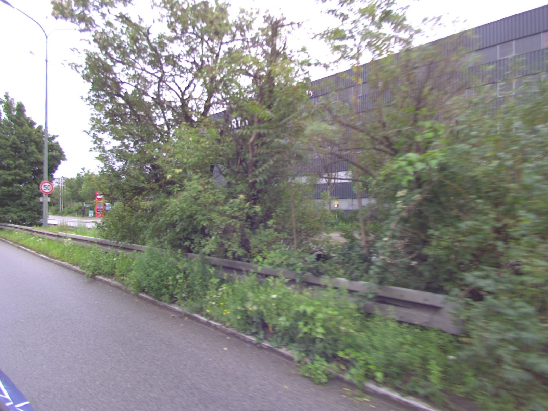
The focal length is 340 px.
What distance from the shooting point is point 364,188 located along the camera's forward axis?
149 inches

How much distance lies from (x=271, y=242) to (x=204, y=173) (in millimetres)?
1590

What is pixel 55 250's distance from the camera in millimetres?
9842

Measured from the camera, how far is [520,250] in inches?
97.0

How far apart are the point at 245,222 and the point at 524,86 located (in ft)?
11.1

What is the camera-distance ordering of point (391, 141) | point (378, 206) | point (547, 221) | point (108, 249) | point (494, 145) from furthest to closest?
point (108, 249) > point (378, 206) > point (391, 141) > point (494, 145) > point (547, 221)

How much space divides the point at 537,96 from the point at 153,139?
554 cm

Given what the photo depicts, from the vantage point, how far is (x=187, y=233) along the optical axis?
5.63 meters

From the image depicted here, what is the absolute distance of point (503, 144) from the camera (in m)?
2.57

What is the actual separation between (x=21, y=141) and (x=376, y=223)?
22.2 metres

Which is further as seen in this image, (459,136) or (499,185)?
(459,136)

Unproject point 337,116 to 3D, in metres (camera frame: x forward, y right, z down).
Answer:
(3.61, 0.67, -0.90)

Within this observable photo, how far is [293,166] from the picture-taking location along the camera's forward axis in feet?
16.1

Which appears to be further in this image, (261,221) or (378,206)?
(261,221)

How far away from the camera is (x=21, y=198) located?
62.2ft

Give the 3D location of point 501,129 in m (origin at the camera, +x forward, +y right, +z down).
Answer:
(3.27, 2.14, -0.70)

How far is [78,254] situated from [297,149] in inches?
251

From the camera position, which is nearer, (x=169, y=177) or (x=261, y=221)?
(x=261, y=221)

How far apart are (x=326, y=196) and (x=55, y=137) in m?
22.2

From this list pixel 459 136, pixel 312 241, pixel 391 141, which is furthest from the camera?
pixel 312 241

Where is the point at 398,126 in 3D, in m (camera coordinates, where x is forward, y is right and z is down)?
(3.93, 1.42, -0.87)

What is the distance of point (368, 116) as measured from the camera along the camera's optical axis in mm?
4083

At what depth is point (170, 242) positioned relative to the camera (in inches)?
263
